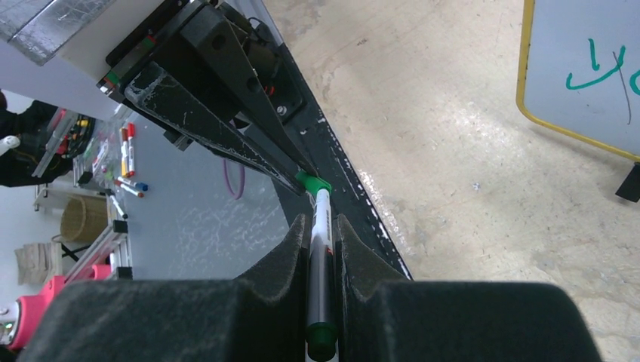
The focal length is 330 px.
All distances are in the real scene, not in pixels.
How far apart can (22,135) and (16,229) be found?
1.43 metres

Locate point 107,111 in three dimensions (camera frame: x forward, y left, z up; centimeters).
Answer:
(96.3, 64.9, 22.1)

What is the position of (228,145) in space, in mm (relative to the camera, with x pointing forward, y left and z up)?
(195, 58, 24)

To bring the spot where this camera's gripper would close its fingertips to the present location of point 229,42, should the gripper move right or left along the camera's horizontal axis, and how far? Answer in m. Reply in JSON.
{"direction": "left", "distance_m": 0.046}

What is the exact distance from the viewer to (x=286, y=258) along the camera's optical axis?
10.6cm

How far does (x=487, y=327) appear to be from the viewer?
31 mm

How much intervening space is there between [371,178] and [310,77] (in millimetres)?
184

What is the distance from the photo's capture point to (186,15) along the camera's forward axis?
6.05 inches

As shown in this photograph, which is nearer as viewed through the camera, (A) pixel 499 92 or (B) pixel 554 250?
(B) pixel 554 250

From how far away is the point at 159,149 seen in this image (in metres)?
0.67

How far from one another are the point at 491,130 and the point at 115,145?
2.589ft

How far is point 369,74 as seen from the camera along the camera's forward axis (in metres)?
0.40

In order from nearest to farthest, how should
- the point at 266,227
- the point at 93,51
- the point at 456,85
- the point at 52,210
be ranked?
the point at 93,51, the point at 456,85, the point at 266,227, the point at 52,210

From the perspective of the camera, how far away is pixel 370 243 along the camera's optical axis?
34.9 cm

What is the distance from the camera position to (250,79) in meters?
0.18

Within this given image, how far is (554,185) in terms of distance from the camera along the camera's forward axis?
10.32 inches

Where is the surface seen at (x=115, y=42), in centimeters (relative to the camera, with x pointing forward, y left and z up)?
(14.7, 9.6, 6.5)

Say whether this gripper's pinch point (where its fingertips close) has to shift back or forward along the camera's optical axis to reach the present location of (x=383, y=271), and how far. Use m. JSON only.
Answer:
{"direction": "back", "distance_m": 0.054}

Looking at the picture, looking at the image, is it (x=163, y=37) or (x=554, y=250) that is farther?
(x=554, y=250)

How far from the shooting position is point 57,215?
259.8cm

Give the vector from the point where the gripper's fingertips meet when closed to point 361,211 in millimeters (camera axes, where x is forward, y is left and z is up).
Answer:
(214, -41, -2)

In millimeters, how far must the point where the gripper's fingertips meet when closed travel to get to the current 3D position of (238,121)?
100

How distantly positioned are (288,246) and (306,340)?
0.118 feet

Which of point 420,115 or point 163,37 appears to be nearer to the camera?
point 163,37

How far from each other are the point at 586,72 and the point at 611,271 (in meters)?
0.14

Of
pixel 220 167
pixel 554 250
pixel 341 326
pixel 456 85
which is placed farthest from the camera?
pixel 220 167

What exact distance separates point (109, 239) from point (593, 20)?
0.82m
